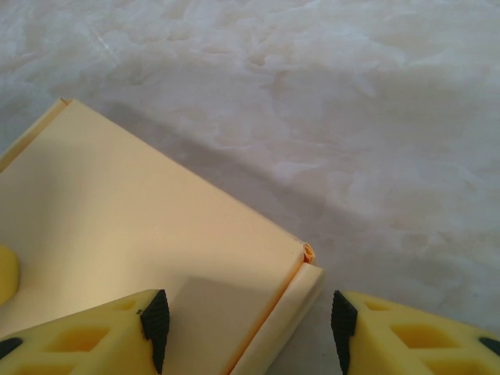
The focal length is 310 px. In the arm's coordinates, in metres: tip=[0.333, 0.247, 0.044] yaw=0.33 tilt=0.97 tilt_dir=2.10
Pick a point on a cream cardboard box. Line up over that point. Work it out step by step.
Cream cardboard box: pixel (106, 220)
Where the gripper would land: (252, 306)
Gap right in the picture ≈ -0.058 m
Gap up in the picture ≈ 0.032 m
Picture right, in the arm's axes = (cos(yaw), sin(yaw)) = (cos(0.33), sin(0.33)) = (0.946, 0.324)
Picture up, in the arm's axes = (-sin(yaw), cos(yaw)) = (-0.324, 0.946)
Move = gap right × picture right + gap up × picture up = -0.058 × (0.946, 0.324) + 0.032 × (-0.324, 0.946) = (-0.065, 0.011) m
Target = tip + move = (0.333, 0.247) + (-0.065, 0.011) = (0.268, 0.258) m
Length of the move = √((-0.065)² + 0.011²) = 0.066 m
Lined up to begin with (within 0.02 m)? 0.066 ≥ 0.02, so no
